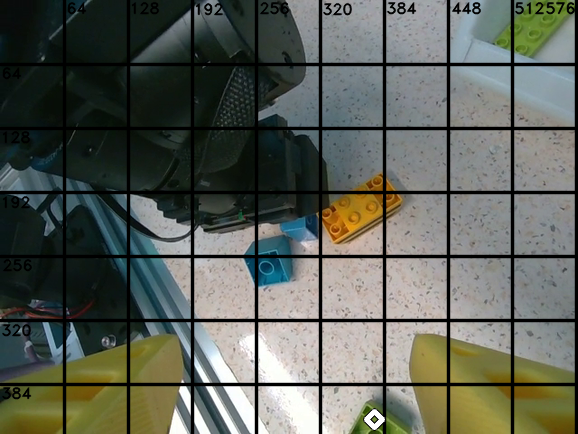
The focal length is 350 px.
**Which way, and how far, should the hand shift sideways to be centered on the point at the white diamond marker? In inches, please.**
right by 2.1

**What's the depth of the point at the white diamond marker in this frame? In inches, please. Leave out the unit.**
9.2

